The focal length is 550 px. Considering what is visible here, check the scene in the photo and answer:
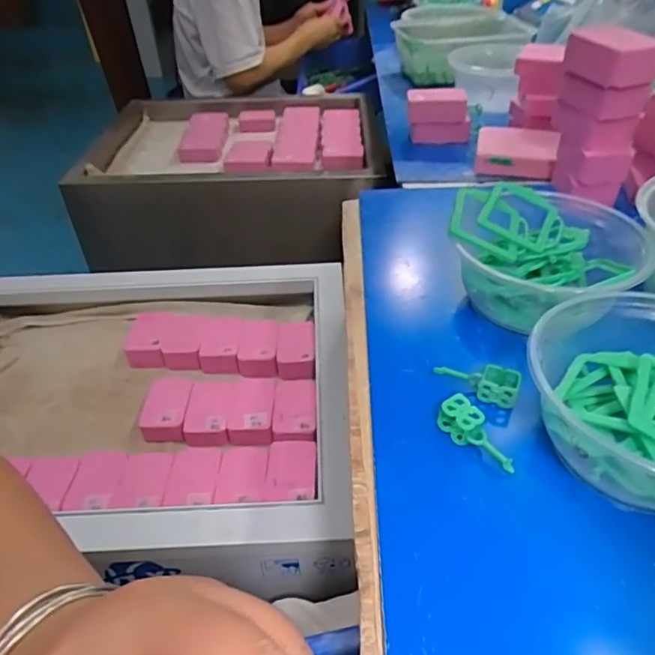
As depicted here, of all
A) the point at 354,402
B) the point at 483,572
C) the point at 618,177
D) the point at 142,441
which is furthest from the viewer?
the point at 142,441

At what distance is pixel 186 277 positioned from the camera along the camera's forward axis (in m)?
0.72

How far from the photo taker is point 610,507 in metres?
0.28

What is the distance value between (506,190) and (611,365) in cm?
16.9

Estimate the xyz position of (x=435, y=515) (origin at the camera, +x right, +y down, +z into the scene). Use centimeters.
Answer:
(5.7, 9.9, 28.7)

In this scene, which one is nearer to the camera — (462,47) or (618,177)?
(618,177)

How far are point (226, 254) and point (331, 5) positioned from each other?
78.8 centimetres

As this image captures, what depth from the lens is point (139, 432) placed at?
0.57 metres

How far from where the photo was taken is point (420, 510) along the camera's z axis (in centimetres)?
28.9

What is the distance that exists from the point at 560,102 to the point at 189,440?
50.2 cm

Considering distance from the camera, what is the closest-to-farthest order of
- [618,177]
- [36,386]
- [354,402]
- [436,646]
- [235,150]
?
[436,646]
[354,402]
[618,177]
[36,386]
[235,150]

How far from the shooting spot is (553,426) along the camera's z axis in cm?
30.3

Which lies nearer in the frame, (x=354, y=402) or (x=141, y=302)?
(x=354, y=402)

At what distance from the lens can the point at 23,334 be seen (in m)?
0.71

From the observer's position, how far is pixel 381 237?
51.2 centimetres

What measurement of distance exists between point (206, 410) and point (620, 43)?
0.49 metres

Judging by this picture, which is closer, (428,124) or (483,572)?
(483,572)

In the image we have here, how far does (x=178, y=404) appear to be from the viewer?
0.57 m

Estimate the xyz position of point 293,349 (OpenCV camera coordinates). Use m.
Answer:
(-0.039, 0.025, 0.629)

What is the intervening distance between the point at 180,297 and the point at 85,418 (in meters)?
0.20

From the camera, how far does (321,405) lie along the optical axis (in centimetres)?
56.1

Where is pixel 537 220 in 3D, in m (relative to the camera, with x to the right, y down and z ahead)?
(0.165, -0.084, 0.428)

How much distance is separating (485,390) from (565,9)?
0.68m
